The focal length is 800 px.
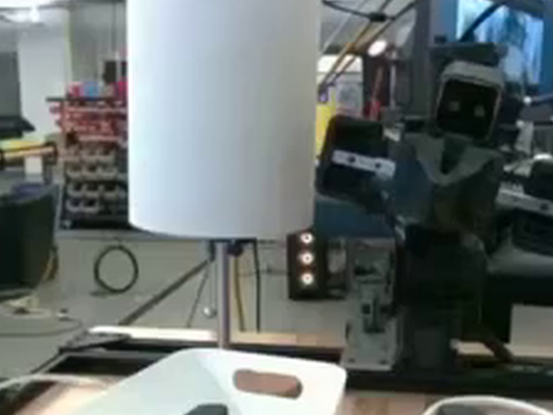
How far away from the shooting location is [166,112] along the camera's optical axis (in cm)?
60.1

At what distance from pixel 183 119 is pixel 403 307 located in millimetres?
271

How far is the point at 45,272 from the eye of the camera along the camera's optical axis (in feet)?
12.844

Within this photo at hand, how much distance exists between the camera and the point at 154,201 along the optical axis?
0.621 meters

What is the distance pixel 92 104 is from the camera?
4619mm

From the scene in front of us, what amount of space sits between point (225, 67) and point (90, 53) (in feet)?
15.785

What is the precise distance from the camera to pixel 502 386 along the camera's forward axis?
2.198 ft

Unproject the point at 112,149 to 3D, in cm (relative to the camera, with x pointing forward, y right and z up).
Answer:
(459.4, -94.3, 32.2)

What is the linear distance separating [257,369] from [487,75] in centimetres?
26.9

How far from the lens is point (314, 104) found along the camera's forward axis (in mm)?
637

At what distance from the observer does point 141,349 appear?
773 mm

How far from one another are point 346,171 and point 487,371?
221 millimetres

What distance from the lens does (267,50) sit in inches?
23.46

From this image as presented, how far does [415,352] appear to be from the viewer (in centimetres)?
71.6

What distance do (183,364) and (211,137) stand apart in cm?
17.0

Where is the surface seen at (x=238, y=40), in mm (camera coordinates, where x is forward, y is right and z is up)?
(587, -28, 117)

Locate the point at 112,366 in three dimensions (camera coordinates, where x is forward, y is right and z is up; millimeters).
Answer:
(738, -156, -151)

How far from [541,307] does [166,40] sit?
556 millimetres
